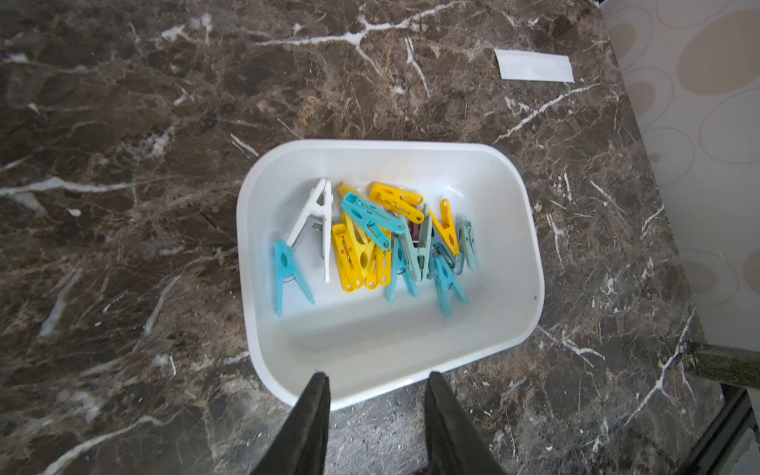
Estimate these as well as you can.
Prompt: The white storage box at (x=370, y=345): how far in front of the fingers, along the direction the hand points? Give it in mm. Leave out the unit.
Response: 107

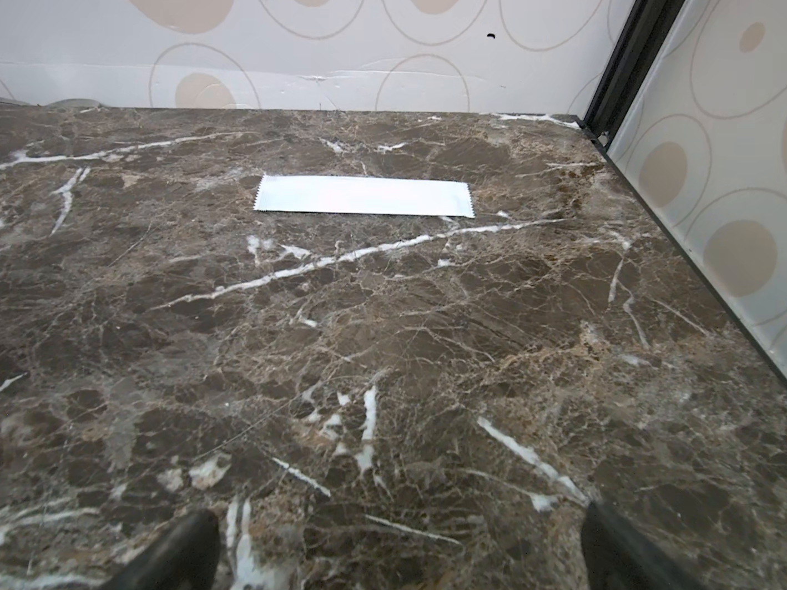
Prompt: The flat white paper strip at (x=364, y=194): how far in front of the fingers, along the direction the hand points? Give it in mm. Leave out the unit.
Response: 227

